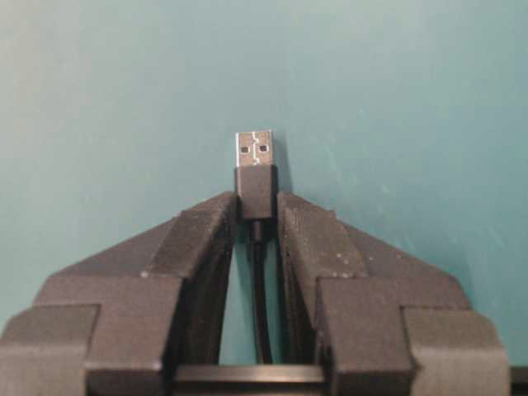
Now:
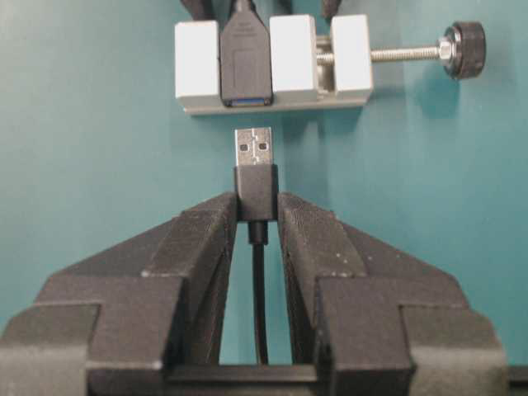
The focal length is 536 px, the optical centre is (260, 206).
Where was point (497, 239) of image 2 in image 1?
out of view
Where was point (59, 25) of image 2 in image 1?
out of view
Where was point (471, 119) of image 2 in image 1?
out of view
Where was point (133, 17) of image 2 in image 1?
out of view
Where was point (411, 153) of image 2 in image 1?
out of view
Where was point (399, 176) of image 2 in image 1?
out of view
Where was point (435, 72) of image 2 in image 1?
out of view
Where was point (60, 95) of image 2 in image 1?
out of view
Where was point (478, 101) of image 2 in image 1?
out of view
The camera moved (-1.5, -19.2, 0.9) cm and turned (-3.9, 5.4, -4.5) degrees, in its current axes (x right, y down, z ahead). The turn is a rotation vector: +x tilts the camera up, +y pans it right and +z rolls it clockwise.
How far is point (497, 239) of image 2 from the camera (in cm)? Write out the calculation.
Same point in image 1: out of view, so can't triangulate
Estimated depth ~ 17.1 cm
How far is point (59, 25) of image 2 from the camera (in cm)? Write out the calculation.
Same point in image 1: out of view, so can't triangulate
Estimated depth ~ 18.5 cm
